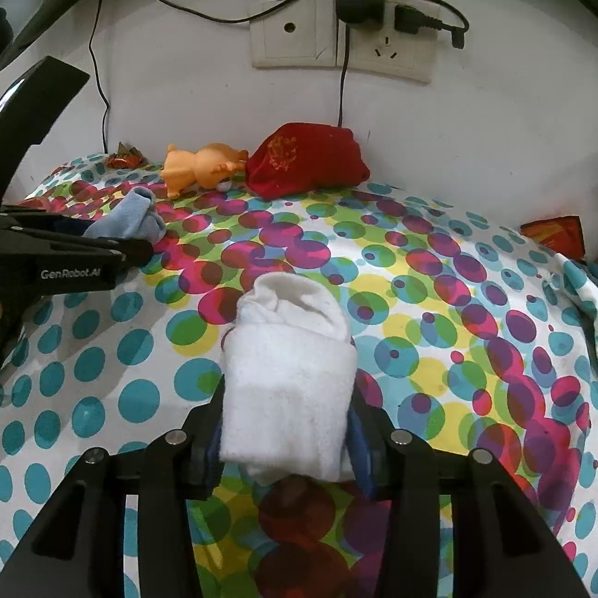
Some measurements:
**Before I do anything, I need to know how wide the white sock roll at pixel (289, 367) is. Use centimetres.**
About 4 centimetres across.

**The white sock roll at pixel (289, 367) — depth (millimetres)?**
It's 86 millimetres away.

